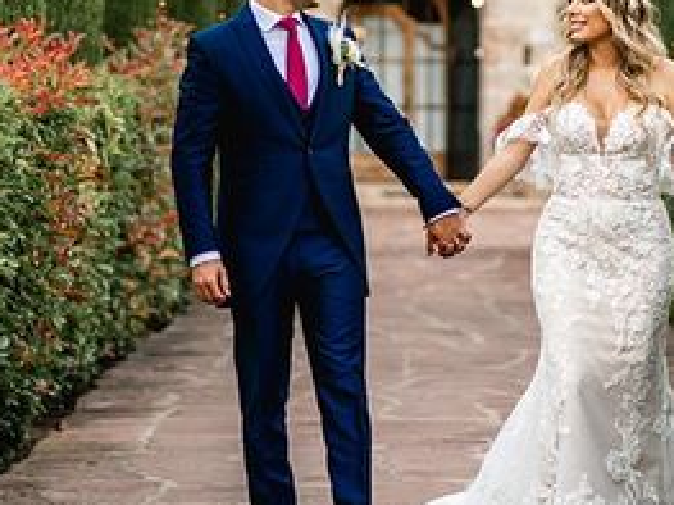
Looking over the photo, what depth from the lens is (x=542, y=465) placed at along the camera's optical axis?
8195 millimetres

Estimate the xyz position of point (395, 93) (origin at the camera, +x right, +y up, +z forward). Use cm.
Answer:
(73, 197, 3397)

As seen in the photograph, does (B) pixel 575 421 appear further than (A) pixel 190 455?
No

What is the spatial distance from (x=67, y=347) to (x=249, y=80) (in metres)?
4.33

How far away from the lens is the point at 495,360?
14.1 meters

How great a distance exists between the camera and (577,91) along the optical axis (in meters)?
8.48

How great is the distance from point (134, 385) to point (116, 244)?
36.0 inches

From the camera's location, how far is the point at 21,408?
10537mm

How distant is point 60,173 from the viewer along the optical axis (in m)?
11.1

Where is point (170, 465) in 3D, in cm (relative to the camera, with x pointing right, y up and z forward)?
(-61, -78, 1008)

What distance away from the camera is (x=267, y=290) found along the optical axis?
7682 mm

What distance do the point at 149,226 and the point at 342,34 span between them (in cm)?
794

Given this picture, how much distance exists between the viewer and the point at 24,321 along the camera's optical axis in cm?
1032

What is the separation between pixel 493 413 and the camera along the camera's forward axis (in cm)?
1175

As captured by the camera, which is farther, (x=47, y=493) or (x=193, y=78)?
(x=47, y=493)

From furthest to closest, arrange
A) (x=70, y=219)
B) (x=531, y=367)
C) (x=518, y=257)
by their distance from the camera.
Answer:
(x=518, y=257)
(x=531, y=367)
(x=70, y=219)

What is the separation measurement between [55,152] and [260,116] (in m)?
3.39

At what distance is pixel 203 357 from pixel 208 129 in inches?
272

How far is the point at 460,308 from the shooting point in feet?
56.5

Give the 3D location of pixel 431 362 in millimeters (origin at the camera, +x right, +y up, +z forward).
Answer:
(481, -557, 13922)

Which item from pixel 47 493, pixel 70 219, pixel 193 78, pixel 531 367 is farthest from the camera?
pixel 531 367

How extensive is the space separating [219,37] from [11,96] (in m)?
2.38

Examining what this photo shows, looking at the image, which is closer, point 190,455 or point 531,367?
point 190,455
